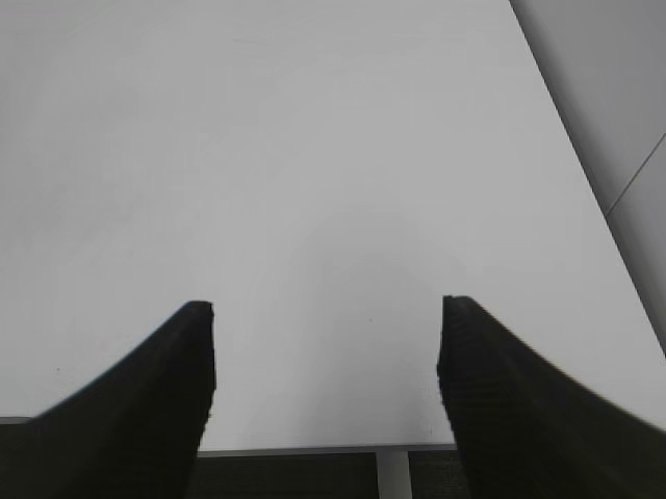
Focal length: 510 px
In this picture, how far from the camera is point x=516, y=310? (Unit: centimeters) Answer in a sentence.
It's 39.0 centimeters away.
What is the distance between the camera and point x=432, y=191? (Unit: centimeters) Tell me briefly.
Depth: 45.6 centimeters.
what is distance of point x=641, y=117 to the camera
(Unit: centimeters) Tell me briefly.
Depth: 44.8 centimeters.
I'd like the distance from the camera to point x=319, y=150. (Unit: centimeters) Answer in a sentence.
The camera is 48.3 centimeters from point x=319, y=150.
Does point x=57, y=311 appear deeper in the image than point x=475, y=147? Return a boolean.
False
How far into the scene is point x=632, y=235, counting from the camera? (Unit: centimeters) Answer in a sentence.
The depth is 45.9 centimeters.
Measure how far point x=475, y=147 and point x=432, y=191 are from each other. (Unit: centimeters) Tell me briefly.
Around 7.4 centimeters.
